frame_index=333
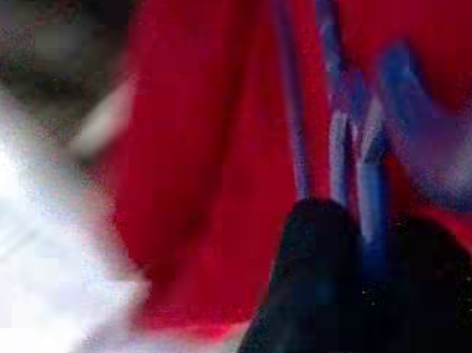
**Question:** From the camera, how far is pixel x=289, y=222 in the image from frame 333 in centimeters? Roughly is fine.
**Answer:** About 9 cm

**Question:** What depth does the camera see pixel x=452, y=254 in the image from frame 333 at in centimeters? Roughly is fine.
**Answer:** About 7 cm

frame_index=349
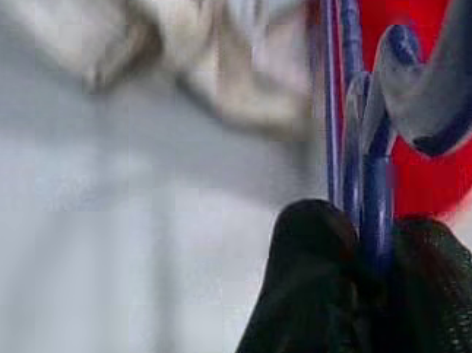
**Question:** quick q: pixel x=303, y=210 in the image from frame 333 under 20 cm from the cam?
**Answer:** Yes

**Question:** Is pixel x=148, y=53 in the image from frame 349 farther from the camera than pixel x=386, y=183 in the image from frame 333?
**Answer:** Yes

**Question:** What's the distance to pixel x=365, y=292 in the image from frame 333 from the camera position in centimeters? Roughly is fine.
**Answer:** About 7 cm

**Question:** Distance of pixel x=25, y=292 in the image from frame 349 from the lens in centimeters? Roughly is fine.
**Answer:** About 21 cm

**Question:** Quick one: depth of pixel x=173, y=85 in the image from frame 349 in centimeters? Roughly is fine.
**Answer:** About 29 cm

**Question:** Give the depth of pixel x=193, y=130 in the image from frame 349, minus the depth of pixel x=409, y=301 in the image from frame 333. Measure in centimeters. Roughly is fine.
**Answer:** 21 cm

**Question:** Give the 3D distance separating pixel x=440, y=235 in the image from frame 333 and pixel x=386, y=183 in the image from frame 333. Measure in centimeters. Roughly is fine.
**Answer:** About 1 cm

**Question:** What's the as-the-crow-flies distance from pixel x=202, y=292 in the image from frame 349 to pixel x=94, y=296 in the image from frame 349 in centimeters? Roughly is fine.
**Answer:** About 4 cm

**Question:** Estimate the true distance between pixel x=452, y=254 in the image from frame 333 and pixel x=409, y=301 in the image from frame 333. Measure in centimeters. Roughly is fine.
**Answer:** About 1 cm

